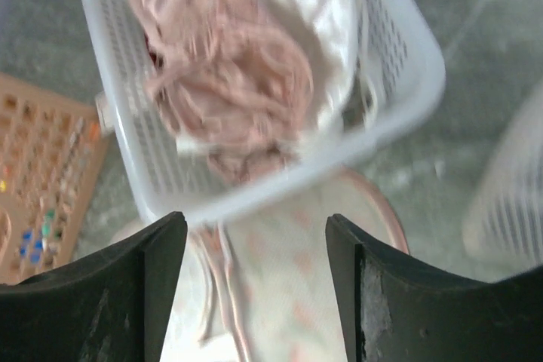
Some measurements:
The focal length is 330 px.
**Question:** Sideways move to line up with the white basket at pixel 172,181, please. [inches]
**Answer:** left: 4

**Question:** is the dusty-pink soft garment at pixel 230,87 on the gripper's right side
Write 1 for yes and 0 for no.
**Answer:** 0

